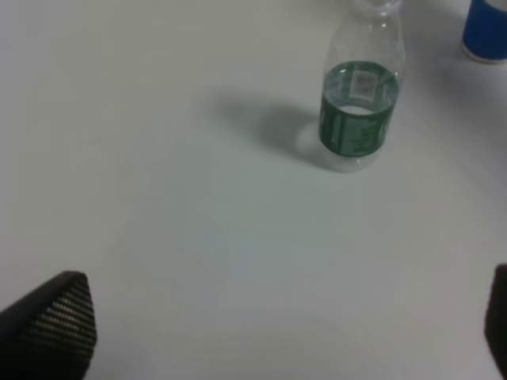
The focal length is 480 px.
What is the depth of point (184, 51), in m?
0.518
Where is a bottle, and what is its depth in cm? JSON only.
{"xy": [365, 63], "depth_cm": 34.0}
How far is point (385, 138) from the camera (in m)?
0.405
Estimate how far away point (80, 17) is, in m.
0.557
